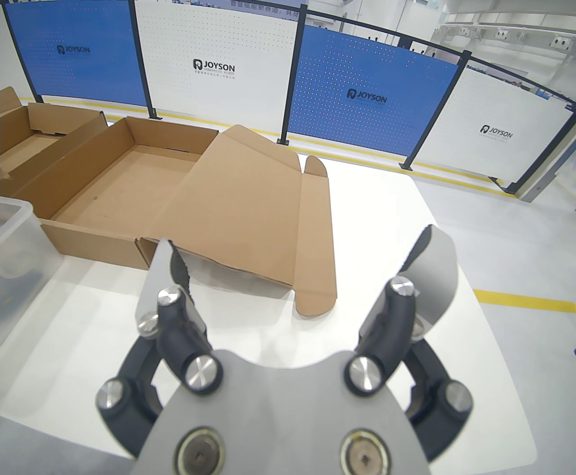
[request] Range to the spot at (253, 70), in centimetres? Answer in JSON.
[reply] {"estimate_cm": 203}
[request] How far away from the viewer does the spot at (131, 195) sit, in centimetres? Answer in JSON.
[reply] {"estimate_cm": 38}
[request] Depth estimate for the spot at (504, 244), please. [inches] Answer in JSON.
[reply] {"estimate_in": 69}
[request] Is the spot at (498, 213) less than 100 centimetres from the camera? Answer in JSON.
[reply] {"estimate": false}
